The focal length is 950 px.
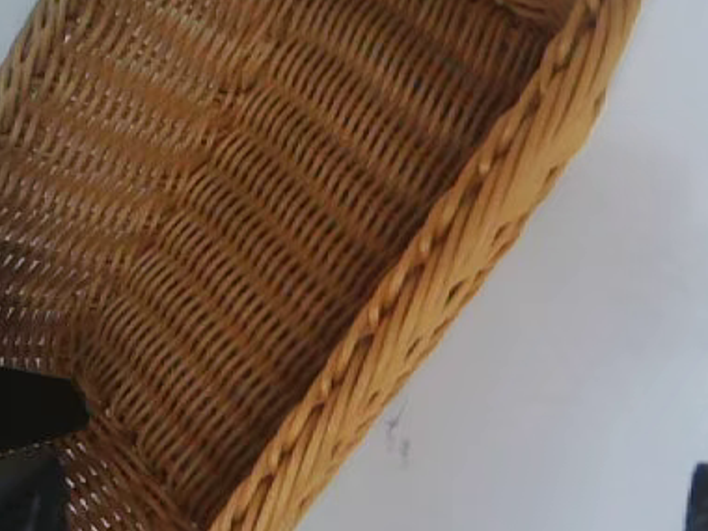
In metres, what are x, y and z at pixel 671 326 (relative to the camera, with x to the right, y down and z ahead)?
(0.092, 0.018, 0.279)

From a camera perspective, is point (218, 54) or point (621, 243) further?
point (218, 54)

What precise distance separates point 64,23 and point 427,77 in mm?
123

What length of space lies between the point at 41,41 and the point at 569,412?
21.0cm

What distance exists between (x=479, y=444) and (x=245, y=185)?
134 mm

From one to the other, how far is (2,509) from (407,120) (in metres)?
0.245

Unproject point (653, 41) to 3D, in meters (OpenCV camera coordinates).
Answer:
(0.091, -0.069, 0.296)

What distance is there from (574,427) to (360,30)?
158mm

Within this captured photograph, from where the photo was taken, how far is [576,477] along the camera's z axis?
28.6 cm

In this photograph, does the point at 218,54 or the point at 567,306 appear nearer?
the point at 567,306

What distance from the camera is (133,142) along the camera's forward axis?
1.182 feet

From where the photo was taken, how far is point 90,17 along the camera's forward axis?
1.084ft

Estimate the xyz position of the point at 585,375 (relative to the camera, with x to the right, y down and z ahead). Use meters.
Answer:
(0.069, 0.033, 0.287)

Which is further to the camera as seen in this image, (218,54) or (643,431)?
(218,54)

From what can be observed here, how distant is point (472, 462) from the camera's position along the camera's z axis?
304 mm

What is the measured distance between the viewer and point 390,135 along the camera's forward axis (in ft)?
1.091

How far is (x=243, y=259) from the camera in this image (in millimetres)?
360

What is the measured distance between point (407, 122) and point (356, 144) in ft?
0.069

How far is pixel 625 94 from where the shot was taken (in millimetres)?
297

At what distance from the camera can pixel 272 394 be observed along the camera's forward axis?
13.65 inches

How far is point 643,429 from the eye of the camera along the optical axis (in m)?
0.279
